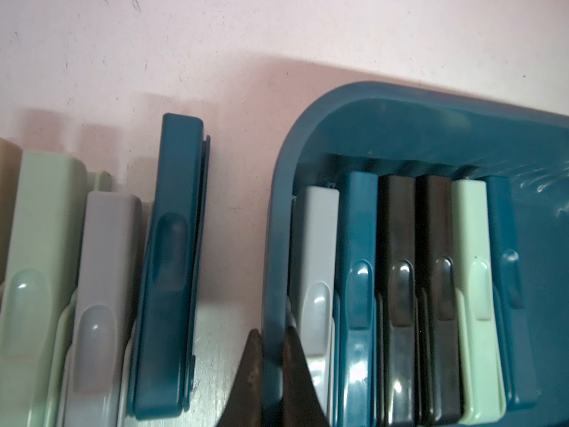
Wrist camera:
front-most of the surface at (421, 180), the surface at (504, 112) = the surface at (504, 112)
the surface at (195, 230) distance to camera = 116 mm
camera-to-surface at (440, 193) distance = 163 mm
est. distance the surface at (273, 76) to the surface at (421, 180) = 120 mm
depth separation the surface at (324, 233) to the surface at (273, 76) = 32 mm
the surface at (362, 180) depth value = 148 mm
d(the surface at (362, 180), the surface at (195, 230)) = 100 mm
